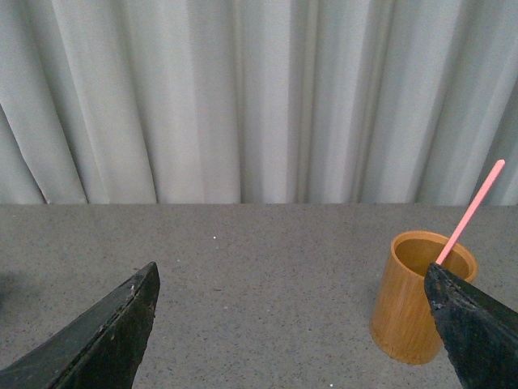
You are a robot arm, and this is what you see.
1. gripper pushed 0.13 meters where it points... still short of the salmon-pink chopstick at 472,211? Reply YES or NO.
YES
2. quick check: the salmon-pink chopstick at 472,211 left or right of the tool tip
right
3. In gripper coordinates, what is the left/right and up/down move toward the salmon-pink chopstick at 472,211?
0.211 meters right; 0.108 meters down
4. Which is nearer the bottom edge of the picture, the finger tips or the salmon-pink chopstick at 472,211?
the finger tips
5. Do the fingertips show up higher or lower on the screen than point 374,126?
lower
